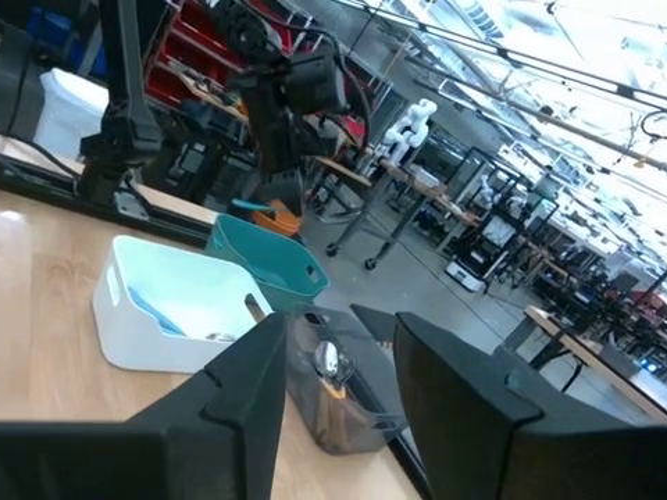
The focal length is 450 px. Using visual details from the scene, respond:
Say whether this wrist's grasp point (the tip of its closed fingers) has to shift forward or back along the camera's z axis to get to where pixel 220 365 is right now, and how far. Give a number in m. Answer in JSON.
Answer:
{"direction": "back", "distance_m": 0.036}

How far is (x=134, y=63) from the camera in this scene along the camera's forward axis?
0.61 metres

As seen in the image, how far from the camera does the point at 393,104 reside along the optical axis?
5.54 m

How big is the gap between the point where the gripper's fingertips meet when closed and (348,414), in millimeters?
450

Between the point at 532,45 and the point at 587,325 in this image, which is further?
the point at 532,45

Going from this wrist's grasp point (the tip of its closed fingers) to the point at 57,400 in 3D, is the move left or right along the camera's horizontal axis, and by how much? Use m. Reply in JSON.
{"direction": "left", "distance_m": 0.243}

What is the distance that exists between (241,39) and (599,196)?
5.83 metres

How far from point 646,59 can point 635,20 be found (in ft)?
1.25

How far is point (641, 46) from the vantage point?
4372mm

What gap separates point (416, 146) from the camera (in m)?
3.76

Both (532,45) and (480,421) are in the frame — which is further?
(532,45)

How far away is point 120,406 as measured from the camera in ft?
1.33

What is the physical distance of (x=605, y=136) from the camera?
5311mm

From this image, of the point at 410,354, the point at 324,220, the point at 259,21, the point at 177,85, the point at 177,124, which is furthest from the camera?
the point at 324,220

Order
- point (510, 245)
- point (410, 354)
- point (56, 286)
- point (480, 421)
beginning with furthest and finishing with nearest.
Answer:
point (510, 245) > point (56, 286) > point (410, 354) > point (480, 421)

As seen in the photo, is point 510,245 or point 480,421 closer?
point 480,421

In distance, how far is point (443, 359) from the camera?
0.262ft

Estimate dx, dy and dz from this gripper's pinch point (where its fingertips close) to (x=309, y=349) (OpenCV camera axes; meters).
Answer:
(-0.038, 0.125, 0.540)

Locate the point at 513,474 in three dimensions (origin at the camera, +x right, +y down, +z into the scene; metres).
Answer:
(0.023, 0.029, 0.060)

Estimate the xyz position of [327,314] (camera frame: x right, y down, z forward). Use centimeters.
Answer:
(-1.2, 10.3, 72.1)

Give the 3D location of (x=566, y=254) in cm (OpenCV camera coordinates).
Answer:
(269.4, 5.6, 543.3)

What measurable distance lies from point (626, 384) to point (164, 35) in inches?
149.91

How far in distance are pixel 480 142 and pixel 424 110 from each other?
2.43 m

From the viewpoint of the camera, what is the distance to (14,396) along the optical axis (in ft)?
1.14

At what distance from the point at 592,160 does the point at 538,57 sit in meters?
1.39

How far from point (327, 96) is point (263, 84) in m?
0.08

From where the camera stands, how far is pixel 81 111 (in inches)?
72.95
